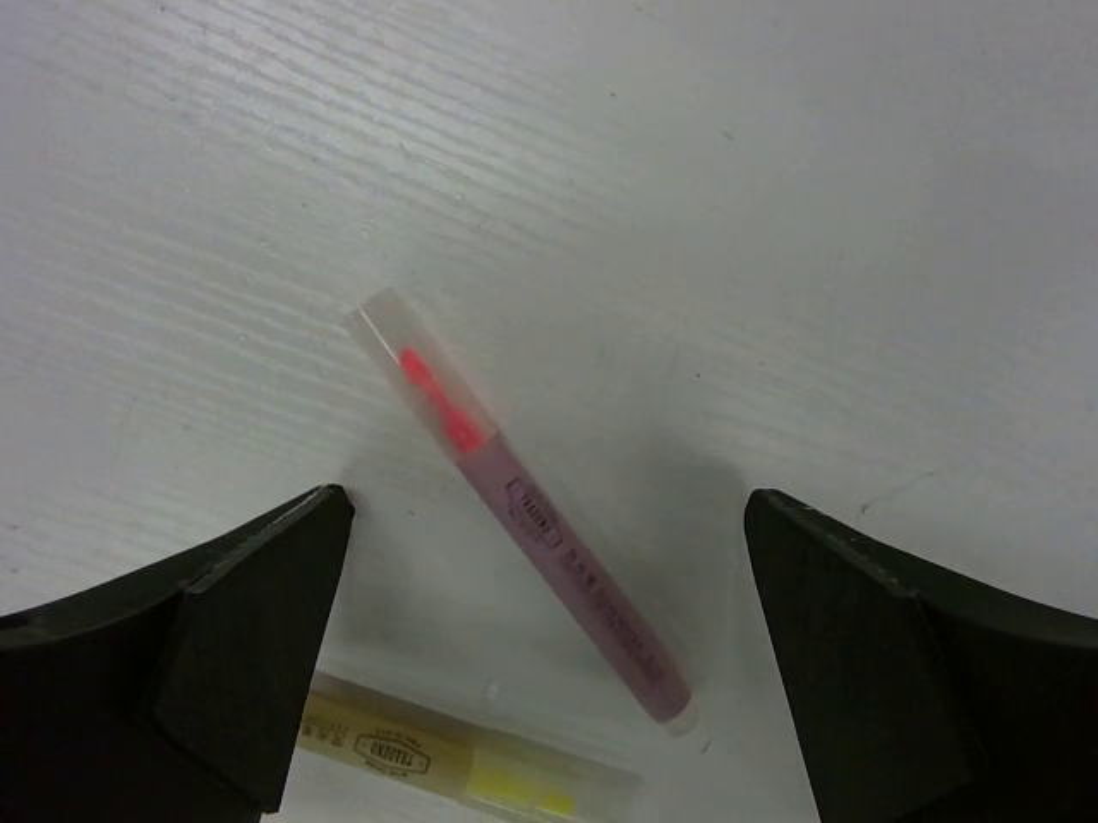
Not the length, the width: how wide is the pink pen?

about 12 mm

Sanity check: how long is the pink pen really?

about 124 mm

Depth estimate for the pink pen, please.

about 149 mm

